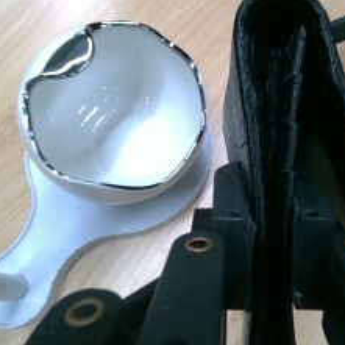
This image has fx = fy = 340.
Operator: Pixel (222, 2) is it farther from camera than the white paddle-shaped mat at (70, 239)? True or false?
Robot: true
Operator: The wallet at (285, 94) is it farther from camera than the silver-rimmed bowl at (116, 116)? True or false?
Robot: false
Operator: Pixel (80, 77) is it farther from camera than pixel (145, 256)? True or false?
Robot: false
